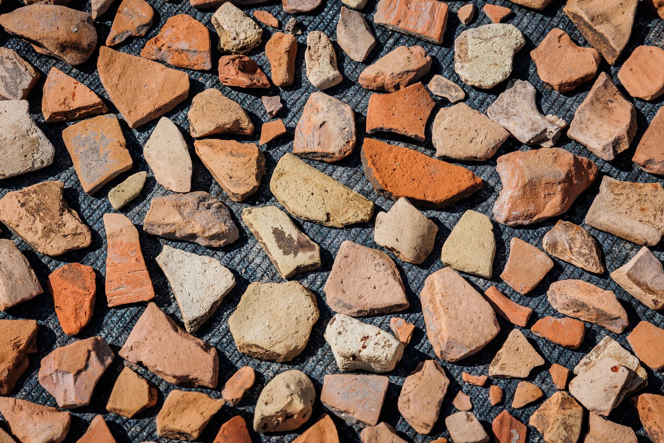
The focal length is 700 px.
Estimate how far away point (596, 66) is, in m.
0.507
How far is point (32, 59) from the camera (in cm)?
50.6
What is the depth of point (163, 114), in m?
0.502
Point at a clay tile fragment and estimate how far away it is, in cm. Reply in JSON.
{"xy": [415, 175], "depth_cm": 48.6}
